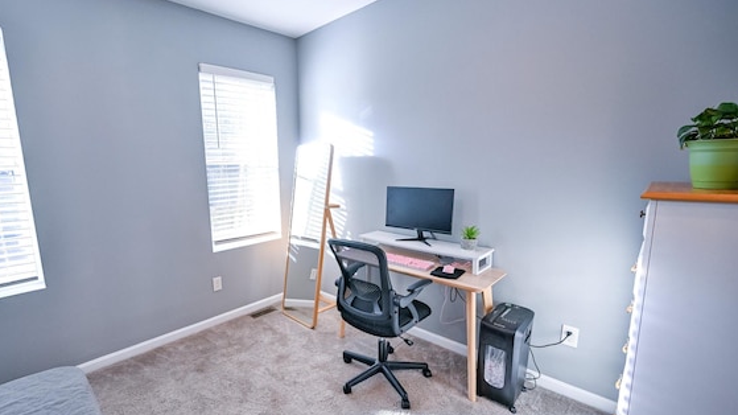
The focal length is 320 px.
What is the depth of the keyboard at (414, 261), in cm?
219.3
